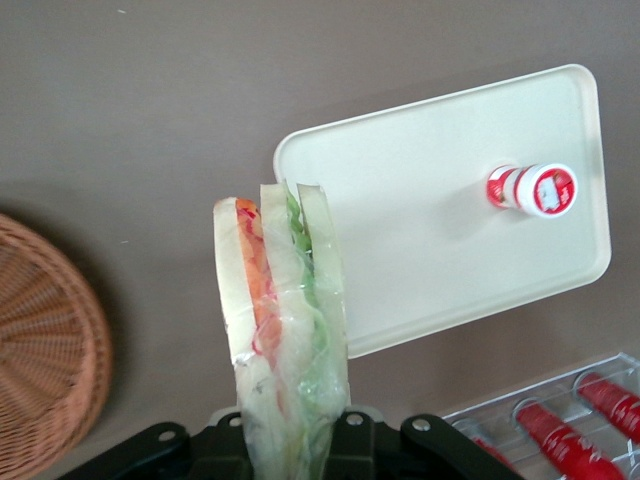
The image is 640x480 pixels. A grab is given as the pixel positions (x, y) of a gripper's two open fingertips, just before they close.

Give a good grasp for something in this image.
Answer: [[528, 225], [540, 153]]

